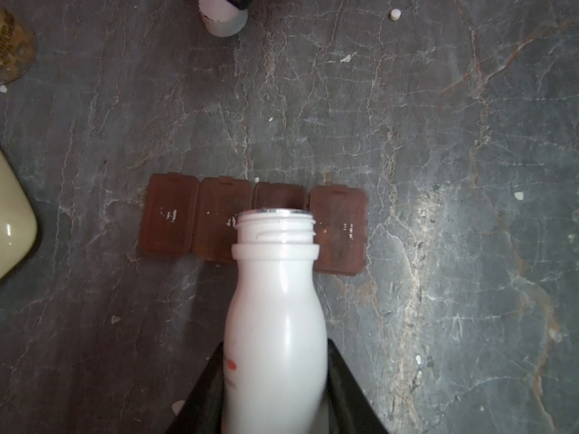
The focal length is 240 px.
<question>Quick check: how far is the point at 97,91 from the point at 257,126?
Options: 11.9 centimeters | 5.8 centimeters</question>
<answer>11.9 centimeters</answer>
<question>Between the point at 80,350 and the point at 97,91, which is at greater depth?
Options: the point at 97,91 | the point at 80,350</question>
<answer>the point at 97,91</answer>
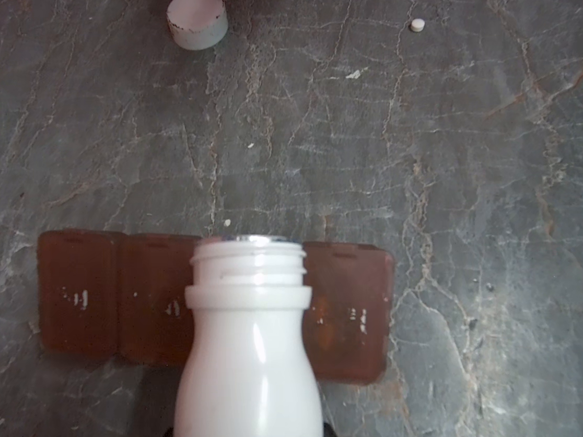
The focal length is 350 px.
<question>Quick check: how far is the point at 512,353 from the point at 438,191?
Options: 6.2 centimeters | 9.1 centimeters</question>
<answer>6.2 centimeters</answer>
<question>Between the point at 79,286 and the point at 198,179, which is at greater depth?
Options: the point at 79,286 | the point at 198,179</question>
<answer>the point at 198,179</answer>
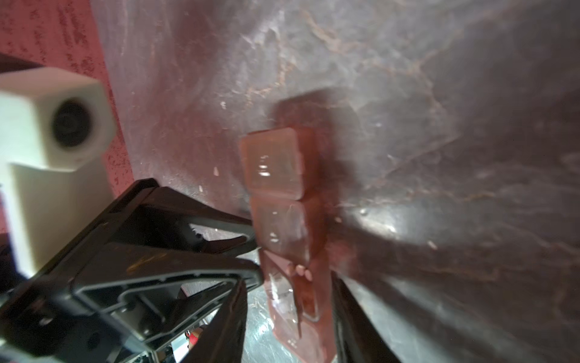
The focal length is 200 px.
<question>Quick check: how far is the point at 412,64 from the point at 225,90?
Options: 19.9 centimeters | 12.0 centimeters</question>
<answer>12.0 centimeters</answer>
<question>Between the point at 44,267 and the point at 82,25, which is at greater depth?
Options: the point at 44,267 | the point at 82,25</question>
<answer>the point at 82,25</answer>
